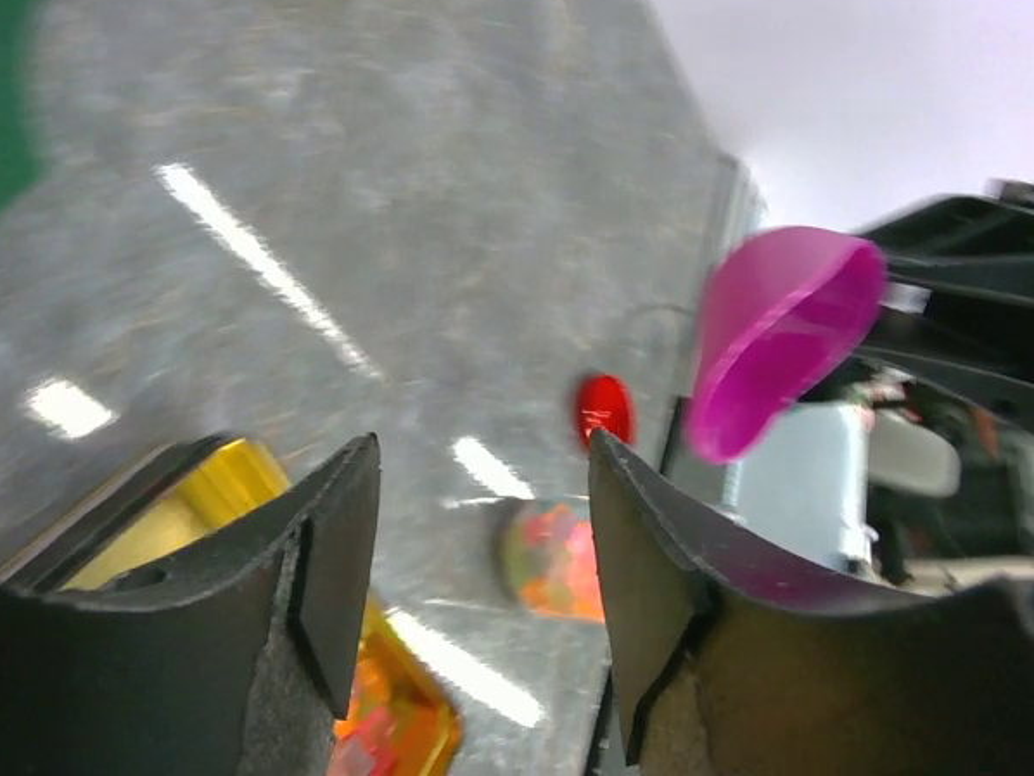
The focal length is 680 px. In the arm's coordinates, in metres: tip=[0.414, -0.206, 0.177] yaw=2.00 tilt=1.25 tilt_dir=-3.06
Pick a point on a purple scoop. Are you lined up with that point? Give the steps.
Purple scoop: pixel (789, 305)
Going straight down, the gripper lands at: (225, 474)
Offset right in the image: about 0.062 m
Offset up in the image: about 0.037 m
Image right, in the arm's axes = (cos(yaw), sin(yaw)) = (cos(2.00), sin(2.00)) = (-0.416, 0.909)
Image up, in the arm's axes = (-sin(yaw), cos(yaw)) = (-0.909, -0.416)
Move = offset right * image right + offset up * image up = 0.062 * (-0.416, 0.909) + 0.037 * (-0.909, -0.416) = (-0.059, 0.041) m
Target = tip + move = (0.414, -0.206) + (-0.059, 0.041) = (0.355, -0.165) m
Distance to move = sqrt((-0.059)^2 + 0.041^2) = 0.072 m
Lined up (within 0.02 m)? 0.072 >= 0.02, so no
